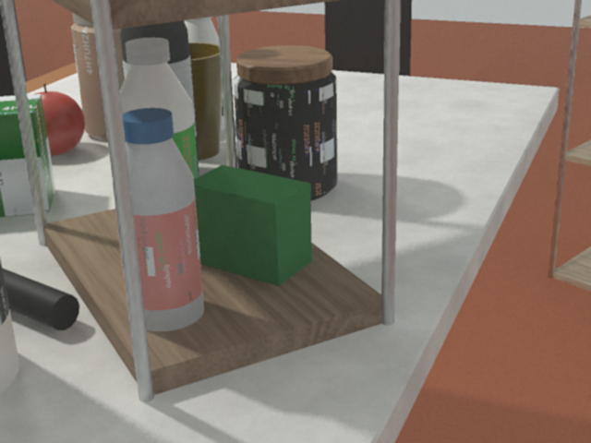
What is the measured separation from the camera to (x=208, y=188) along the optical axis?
60.6 centimetres

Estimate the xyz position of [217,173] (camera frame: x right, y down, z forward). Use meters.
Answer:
(-0.055, -0.034, 0.631)

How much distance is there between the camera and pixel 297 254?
0.615 meters

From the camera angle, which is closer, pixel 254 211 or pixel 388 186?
pixel 388 186

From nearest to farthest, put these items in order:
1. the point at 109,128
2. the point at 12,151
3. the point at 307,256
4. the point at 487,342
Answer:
the point at 109,128 < the point at 307,256 < the point at 12,151 < the point at 487,342

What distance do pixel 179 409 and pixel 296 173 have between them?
0.985 ft

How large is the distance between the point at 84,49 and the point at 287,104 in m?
0.282

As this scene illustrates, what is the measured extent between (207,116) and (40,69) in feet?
12.202

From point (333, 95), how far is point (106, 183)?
0.771ft

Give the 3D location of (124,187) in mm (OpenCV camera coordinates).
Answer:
(-89, -17, 460)

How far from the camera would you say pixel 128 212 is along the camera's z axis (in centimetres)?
46.7

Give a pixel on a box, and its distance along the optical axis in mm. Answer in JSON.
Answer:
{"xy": [253, 223], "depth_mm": 594}

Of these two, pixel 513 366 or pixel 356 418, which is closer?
pixel 356 418

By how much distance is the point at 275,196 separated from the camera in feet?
1.935

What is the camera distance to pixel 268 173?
0.762 meters

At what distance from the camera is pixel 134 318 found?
1.614ft

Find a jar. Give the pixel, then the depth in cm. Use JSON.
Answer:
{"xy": [288, 114], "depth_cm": 73.7}

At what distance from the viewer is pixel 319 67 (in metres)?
0.737

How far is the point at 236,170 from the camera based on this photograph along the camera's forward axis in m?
0.636
